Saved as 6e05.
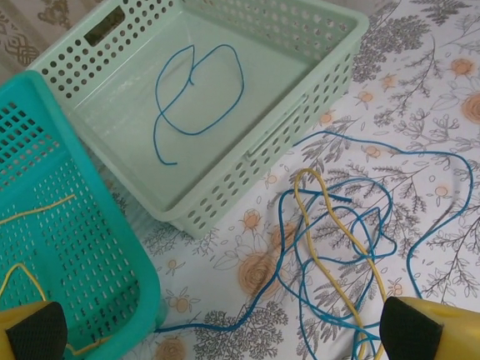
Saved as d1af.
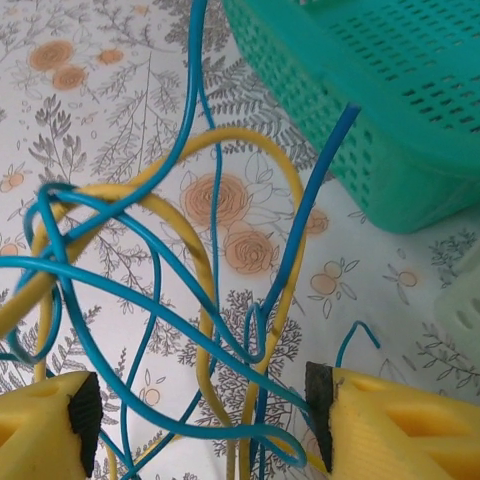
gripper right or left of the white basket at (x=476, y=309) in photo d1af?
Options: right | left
left
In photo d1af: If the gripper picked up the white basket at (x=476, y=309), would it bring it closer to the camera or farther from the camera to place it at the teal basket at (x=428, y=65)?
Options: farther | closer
farther
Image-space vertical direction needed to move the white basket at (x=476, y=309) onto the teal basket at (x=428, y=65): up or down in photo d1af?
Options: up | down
up
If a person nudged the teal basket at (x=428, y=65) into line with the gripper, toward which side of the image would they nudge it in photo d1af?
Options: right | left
left
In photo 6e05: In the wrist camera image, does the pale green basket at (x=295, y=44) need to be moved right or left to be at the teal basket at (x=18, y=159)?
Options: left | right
left
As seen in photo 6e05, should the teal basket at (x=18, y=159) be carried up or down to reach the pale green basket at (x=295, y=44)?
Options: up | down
up
